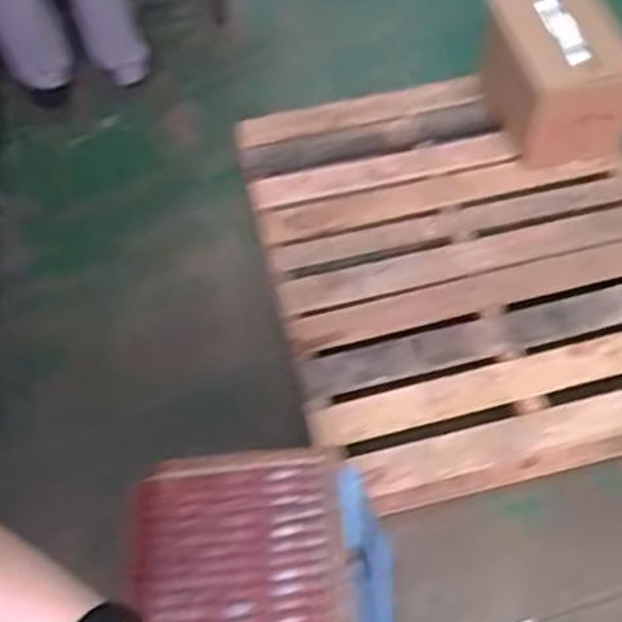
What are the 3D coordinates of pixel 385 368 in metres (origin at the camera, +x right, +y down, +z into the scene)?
(0.145, 0.110, 1.529)

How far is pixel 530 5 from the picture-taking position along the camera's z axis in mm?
1692

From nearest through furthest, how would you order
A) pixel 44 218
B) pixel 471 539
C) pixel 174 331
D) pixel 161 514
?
pixel 161 514, pixel 471 539, pixel 174 331, pixel 44 218

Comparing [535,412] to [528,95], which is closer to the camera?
[535,412]

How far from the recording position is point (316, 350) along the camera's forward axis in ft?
5.098

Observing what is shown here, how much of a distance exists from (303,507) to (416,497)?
1.416 ft

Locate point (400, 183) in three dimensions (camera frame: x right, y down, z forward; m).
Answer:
(0.205, -0.290, 1.782)

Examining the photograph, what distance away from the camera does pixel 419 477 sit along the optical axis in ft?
4.560

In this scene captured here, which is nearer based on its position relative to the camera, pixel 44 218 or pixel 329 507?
pixel 329 507

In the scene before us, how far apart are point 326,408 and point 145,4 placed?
4.472 ft

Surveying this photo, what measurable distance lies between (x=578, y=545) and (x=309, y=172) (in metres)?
0.967

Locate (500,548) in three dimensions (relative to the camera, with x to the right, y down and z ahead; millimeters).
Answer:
(337, 422, 1404)

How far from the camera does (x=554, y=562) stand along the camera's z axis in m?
1.382

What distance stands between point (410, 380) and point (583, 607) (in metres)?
0.492

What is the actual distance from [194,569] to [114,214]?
1104 millimetres

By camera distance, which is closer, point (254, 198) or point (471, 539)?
point (471, 539)

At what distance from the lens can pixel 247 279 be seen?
5.563 feet

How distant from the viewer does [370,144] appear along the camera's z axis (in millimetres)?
1847

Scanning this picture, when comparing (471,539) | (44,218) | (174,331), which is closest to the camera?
(471,539)

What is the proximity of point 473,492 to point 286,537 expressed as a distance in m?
0.563

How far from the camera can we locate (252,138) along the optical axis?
73.42 inches

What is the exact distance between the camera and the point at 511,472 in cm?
146.4

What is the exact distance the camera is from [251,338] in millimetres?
1596
